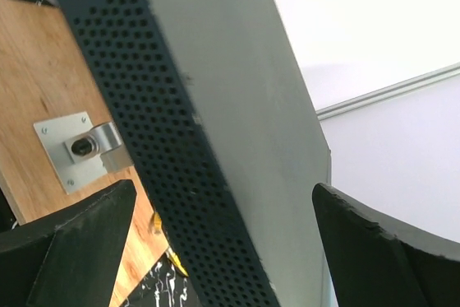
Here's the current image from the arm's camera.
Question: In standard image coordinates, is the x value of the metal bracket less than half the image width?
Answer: yes

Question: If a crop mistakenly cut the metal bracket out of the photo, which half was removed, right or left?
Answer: left

